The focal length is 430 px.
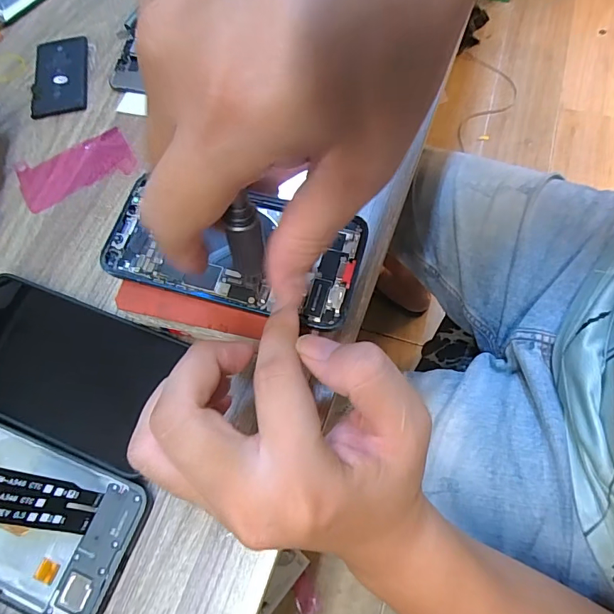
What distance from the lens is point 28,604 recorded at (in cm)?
21.9

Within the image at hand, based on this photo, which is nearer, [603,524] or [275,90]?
[275,90]

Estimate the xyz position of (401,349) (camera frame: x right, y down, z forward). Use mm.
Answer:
(225, 101, 1022)

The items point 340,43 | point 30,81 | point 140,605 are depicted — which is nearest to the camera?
point 340,43

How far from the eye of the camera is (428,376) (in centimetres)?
44.9

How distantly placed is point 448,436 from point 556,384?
106 mm

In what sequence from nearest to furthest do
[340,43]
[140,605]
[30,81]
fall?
[340,43], [140,605], [30,81]

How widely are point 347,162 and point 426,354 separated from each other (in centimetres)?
46.4

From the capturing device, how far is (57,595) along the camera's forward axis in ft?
0.722

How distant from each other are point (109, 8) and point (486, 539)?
1.863 feet

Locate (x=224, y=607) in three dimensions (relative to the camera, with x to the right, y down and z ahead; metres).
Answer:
(-0.043, 0.156, 0.222)

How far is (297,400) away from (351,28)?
0.408 feet

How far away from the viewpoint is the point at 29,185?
1.075 ft

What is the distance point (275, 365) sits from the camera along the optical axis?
6.98 inches

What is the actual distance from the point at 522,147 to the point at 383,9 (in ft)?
4.257

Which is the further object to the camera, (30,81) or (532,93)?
(532,93)

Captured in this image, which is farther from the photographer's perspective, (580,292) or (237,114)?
(580,292)

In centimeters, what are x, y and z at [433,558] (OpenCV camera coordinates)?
(6.1, 12.1, 20.6)

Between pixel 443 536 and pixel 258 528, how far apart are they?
105mm

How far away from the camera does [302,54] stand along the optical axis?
101 mm

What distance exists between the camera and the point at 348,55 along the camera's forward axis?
0.105m

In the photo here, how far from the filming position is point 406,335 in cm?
102.7

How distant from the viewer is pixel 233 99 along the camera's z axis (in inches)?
4.14
